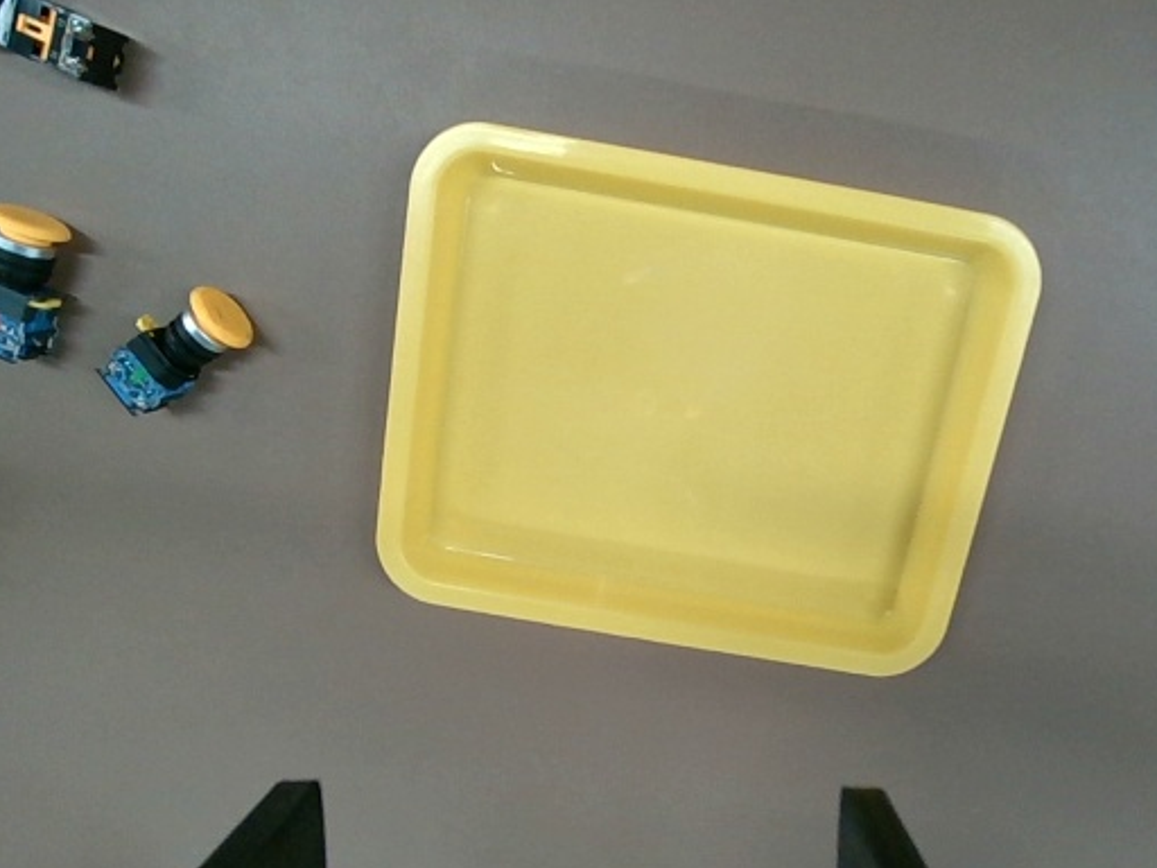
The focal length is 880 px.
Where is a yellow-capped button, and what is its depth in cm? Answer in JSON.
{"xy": [220, 315], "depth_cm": 47.4}
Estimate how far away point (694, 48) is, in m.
0.454
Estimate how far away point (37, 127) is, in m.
0.471
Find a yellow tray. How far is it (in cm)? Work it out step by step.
Position in the image: (697, 403)
Edges: (397, 352), (994, 457)
Size in pixels = √((994 - 397)² + (457 - 352)²) = 606 px
True size ≈ 33.2 cm
Depth = focal length · true size / size in pixels = 880 · 33.2 / 606 = 48.2 cm
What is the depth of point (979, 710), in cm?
55.1
